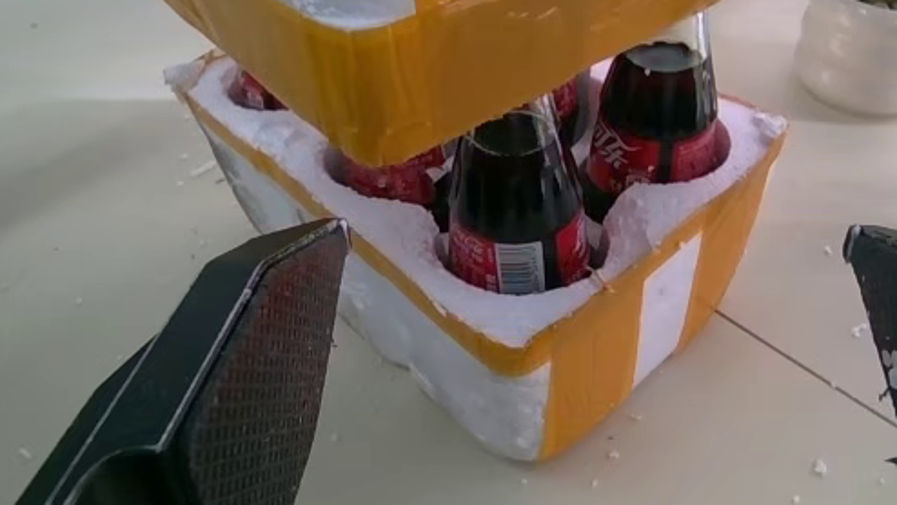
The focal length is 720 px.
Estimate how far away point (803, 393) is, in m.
0.333
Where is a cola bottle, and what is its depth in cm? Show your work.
Position in the image: (516, 200)
Endpoints: (452, 207), (579, 189)
Apparent size = sqrt((579 - 452)^2 + (207 - 189)^2) = 128 px
True size ≈ 4.5 cm
Distance = focal length * true size / apparent size = 720 * 4.5 / 128 = 25.3 cm
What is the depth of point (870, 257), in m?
0.096
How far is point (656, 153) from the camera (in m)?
0.289
